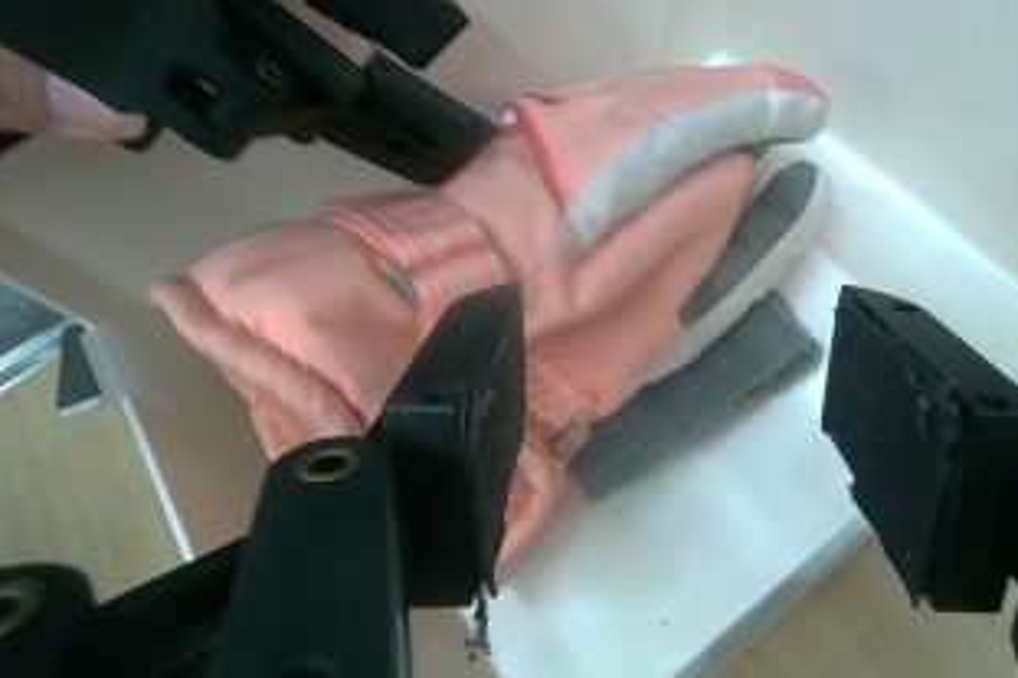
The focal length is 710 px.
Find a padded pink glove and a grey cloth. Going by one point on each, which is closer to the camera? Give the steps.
Padded pink glove: at (587, 211), depth ≈ 18.8 cm
Grey cloth: at (754, 358), depth ≈ 25.8 cm
Depths: 18.8 < 25.8
Closer to the camera: padded pink glove
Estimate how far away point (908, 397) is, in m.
0.082
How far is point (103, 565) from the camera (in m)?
0.285
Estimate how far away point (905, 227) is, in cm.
29.1
